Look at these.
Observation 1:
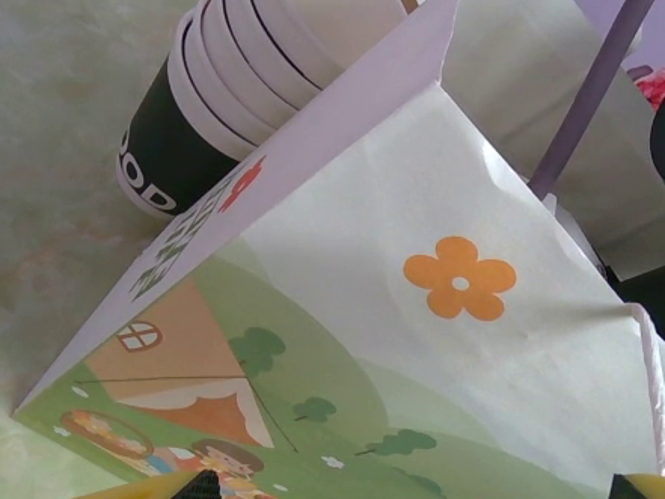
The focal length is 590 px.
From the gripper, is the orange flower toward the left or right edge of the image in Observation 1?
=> Right.
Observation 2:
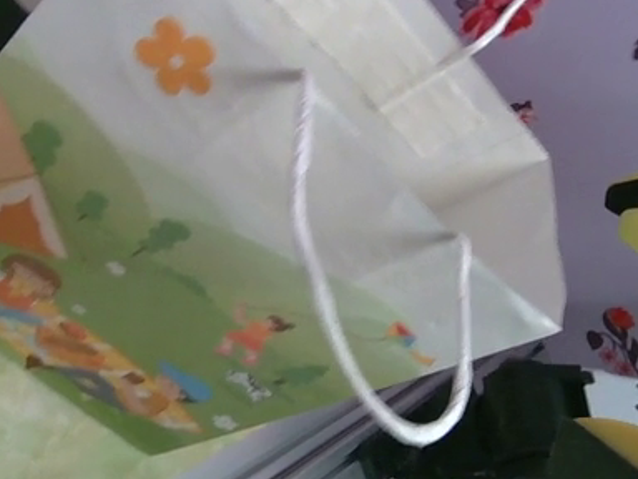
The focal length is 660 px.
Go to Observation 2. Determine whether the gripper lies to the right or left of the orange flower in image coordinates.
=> Right.
